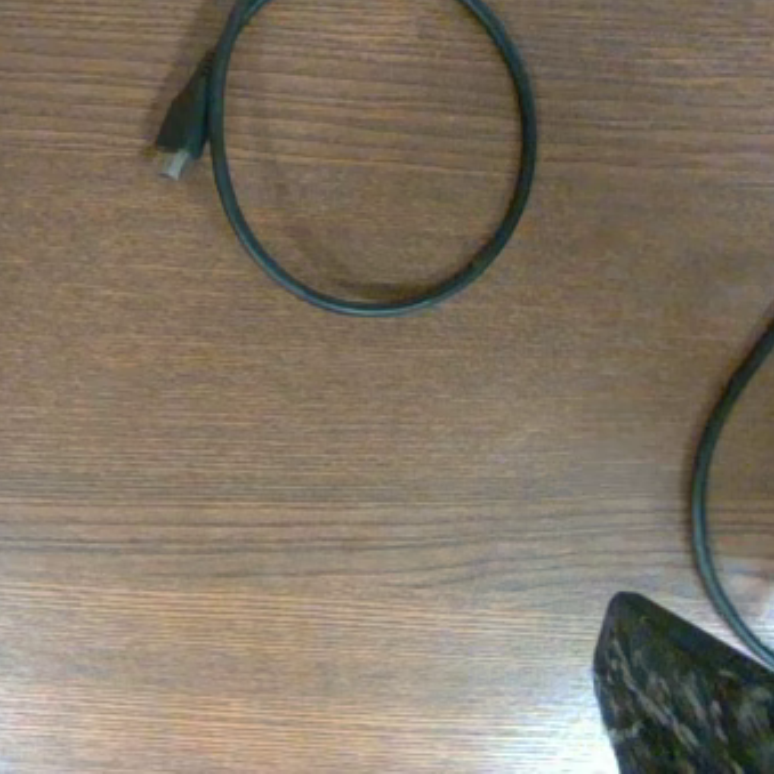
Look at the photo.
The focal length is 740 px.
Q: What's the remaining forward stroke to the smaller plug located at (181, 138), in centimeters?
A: 23.1 cm
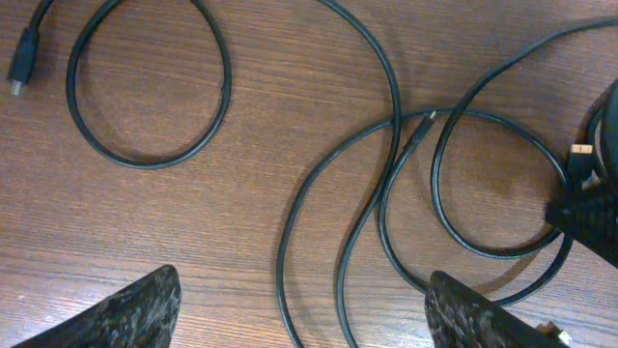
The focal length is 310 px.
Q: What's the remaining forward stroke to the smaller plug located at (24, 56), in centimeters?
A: 17.5 cm
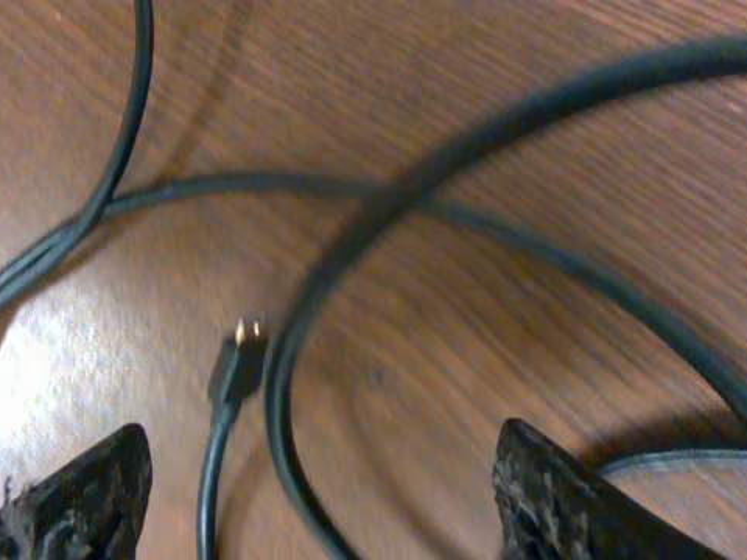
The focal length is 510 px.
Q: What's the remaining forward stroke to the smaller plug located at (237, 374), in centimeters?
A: 5.0 cm
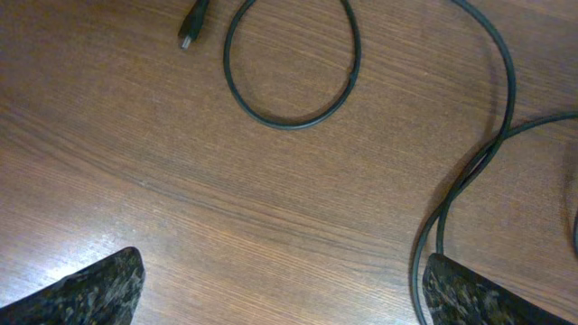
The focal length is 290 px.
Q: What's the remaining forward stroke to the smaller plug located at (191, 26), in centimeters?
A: 22.0 cm
